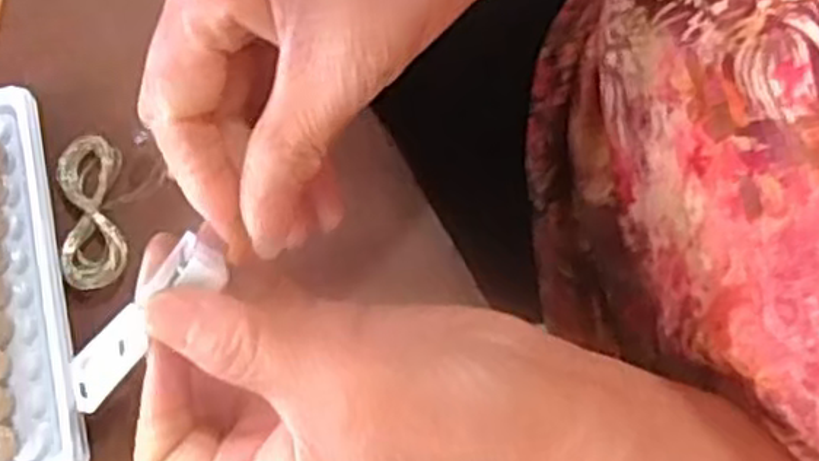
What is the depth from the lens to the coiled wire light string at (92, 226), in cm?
32.1
